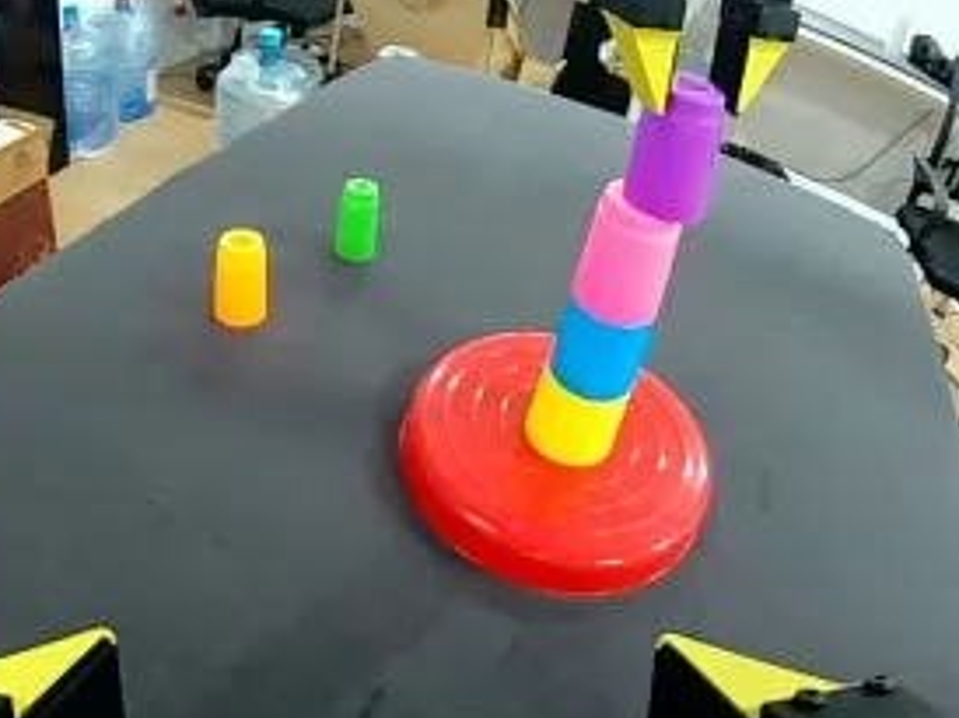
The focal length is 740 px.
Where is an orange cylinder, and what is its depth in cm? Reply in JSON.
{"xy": [243, 274], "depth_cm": 45.1}
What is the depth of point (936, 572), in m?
0.38
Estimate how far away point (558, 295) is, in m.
0.55
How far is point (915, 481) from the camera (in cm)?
44.7
